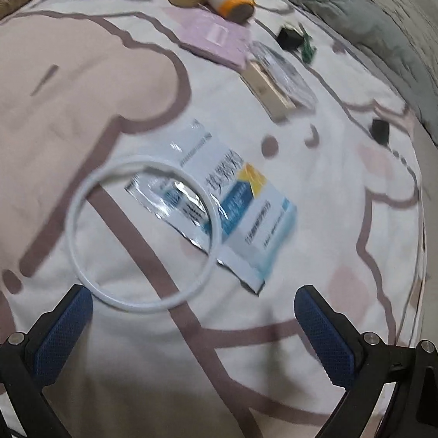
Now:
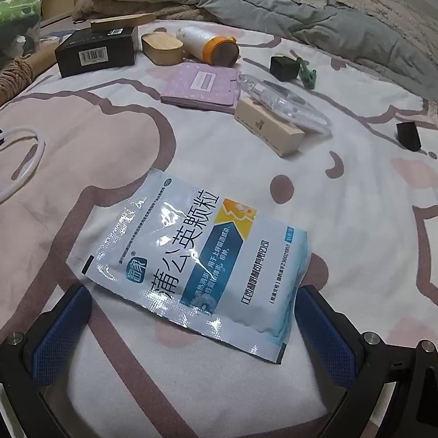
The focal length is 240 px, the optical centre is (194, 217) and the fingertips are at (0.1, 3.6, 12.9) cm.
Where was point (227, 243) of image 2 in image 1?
[244, 196]
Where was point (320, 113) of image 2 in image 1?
[312, 90]
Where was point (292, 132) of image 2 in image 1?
[286, 104]
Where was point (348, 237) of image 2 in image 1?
[312, 195]
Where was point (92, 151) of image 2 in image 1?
[115, 80]
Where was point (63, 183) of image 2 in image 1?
[91, 109]
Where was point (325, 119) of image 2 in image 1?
[313, 97]
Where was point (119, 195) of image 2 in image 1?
[142, 126]
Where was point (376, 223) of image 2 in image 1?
[334, 190]
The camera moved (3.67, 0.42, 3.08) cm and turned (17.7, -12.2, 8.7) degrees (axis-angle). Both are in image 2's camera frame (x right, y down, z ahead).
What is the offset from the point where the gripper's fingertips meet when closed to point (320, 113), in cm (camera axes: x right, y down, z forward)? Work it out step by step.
In image 1: (312, 90)
Lens distortion: too large to triangulate
Estimated depth ≈ 16.2 cm
Right of the camera ≈ 10.3 cm
Down from the camera ≈ -8.5 cm
Offset = (right, down, depth) − fingertips = (10.3, -8.5, 16.2) − (0.1, 3.6, 12.9) = (10.2, -12.1, 3.3) cm
Is that point where the fingertips would close? no
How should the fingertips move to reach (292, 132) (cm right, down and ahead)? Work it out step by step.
In image 1: (286, 104)
Lens distortion: large, but it has little effect on this depth
Without the rotation = (286, 104) rotated by (-17.7, 12.2, -8.7) degrees = (324, 163)
Shift in x = 324 − 292 = 32 px
Pixels from centre = 324 − 194 = 130 px
Depth = (focal length × move right − pixels from centre × move ahead) / shift = (240 × 3.67 − 130 × 3.08) / 32 = (880.8 − 400.4) / 32 = 480.4 / 32 = 15.0 cm
Right of the camera ≈ 6.8 cm
Down from the camera ≈ -5.9 cm
Offset = (right, down, depth) − fingertips = (6.8, -5.9, 15.0) − (0.1, 3.6, 12.9) = (6.7, -9.5, 2.1) cm
Is that point where the fingertips would close? no
